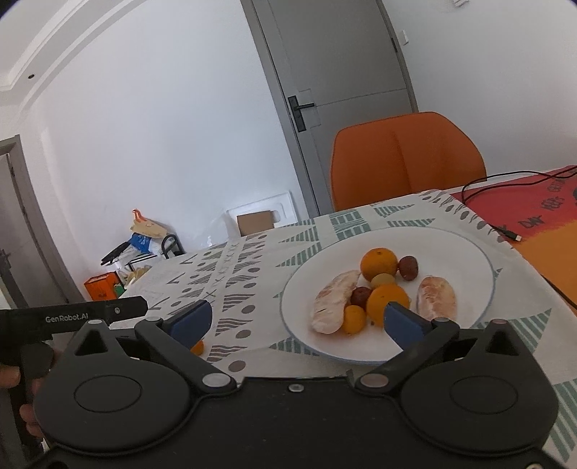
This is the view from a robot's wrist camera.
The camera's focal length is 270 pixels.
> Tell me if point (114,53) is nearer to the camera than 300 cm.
Yep
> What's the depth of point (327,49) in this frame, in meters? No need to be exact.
1.37 m
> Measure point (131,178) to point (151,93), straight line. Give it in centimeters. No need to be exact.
66 cm
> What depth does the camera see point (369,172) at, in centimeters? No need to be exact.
73 cm
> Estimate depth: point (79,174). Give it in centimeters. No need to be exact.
174 cm
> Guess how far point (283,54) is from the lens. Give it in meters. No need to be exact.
1.40 m
